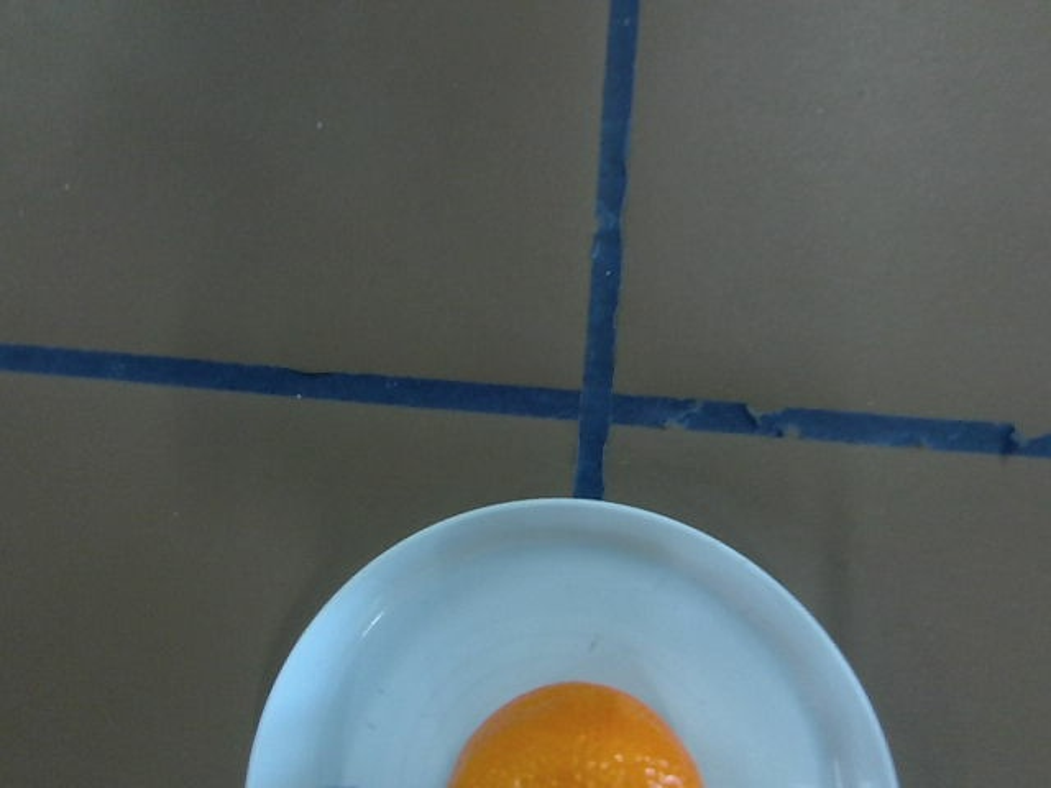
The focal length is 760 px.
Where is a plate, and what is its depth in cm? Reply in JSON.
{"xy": [504, 600], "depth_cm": 23.0}
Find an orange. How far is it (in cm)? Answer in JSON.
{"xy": [575, 734], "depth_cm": 20.1}
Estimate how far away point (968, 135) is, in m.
0.235
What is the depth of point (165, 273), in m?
0.259
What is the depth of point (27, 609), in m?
0.252
